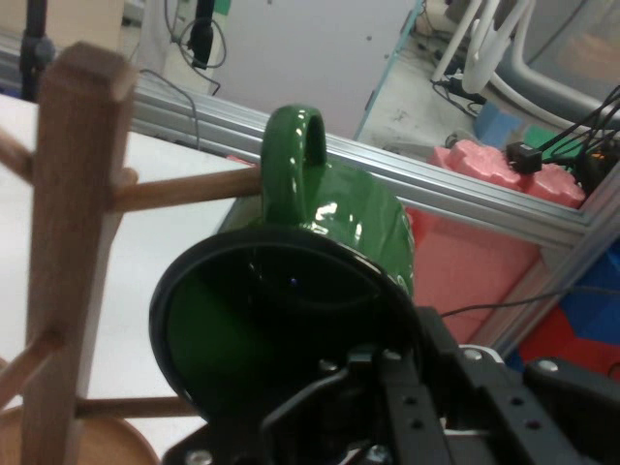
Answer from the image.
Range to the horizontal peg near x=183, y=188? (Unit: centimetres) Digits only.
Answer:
18.4
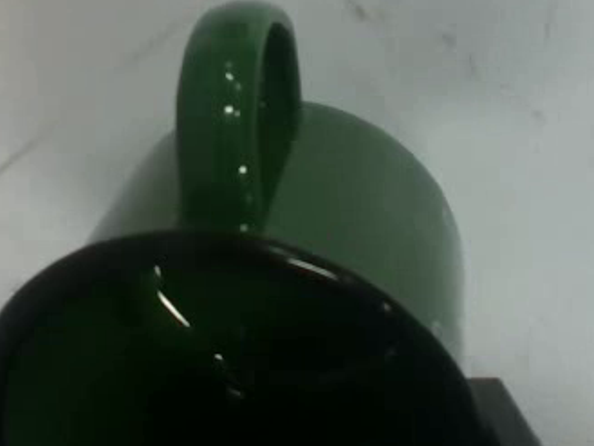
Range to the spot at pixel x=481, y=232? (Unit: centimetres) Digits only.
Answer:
29.9
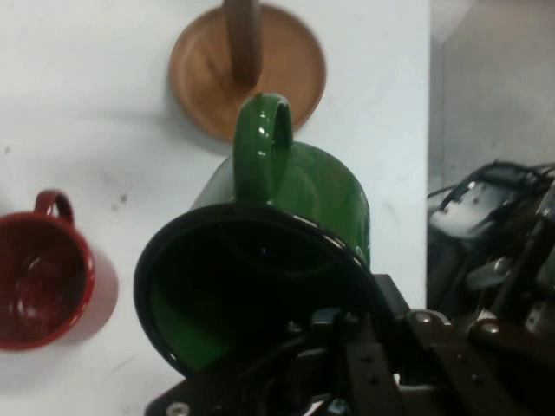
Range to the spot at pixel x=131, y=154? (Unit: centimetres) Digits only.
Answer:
50.2
